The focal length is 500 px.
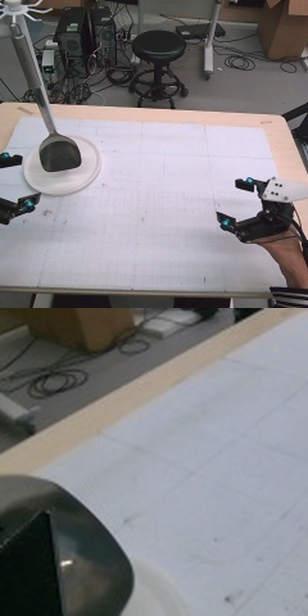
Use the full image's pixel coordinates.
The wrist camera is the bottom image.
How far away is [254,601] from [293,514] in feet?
0.298

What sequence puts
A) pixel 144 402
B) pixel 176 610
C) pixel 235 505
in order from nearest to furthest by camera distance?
pixel 176 610
pixel 235 505
pixel 144 402

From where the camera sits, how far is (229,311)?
259.6 centimetres

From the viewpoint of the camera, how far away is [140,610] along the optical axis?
0.321 metres

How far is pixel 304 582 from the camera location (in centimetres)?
32.2

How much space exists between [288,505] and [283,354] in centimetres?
29.2

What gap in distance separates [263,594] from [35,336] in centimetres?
260.1

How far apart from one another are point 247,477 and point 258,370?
212 millimetres

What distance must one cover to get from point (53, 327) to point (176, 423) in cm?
217.4

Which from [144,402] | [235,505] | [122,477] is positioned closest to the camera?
[235,505]

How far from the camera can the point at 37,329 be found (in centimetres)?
269.6

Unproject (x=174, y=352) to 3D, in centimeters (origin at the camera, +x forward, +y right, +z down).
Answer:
(230.3, 10.3, -49.1)

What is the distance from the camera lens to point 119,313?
8.048 feet

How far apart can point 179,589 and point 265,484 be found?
0.421ft

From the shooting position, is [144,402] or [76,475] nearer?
[76,475]

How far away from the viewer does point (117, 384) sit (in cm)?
212.2

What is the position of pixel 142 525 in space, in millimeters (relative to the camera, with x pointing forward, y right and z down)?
(404, -8, 52)

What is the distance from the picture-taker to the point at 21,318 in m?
2.910

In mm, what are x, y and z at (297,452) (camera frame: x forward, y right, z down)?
(446, 133, -9)

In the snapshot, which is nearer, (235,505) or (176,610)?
(176,610)

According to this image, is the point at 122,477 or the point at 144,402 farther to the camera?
the point at 144,402

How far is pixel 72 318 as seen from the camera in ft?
7.773

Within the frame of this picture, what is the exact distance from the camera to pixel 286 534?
0.362 meters
